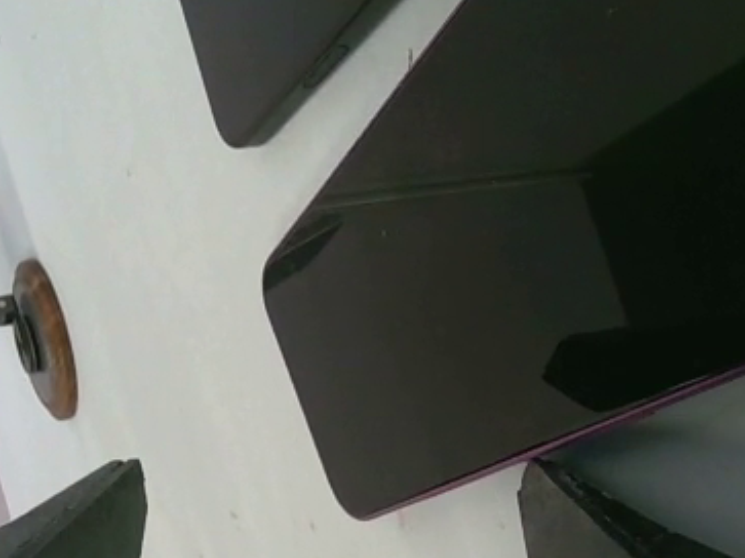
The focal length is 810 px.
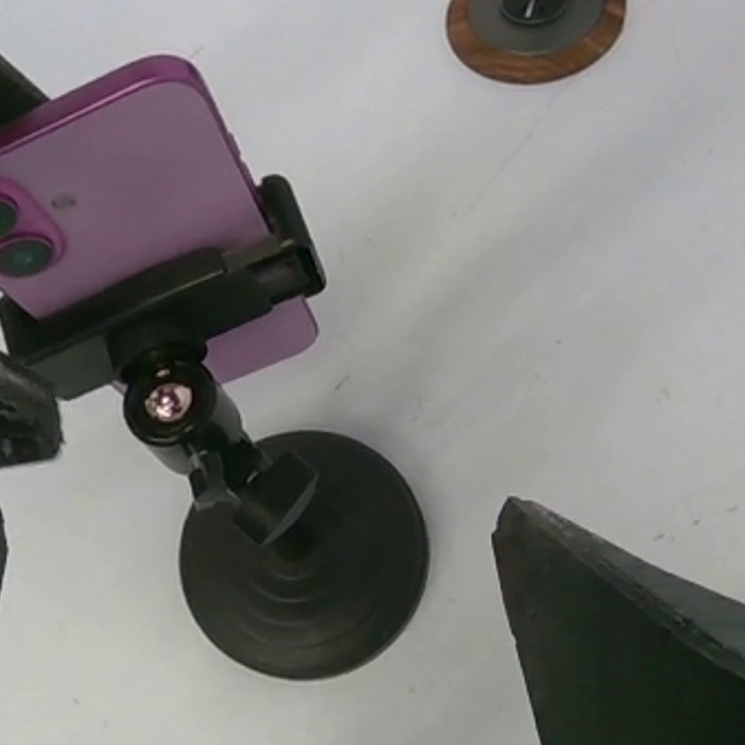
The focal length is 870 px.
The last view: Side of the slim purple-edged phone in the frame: left.
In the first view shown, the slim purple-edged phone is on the right.
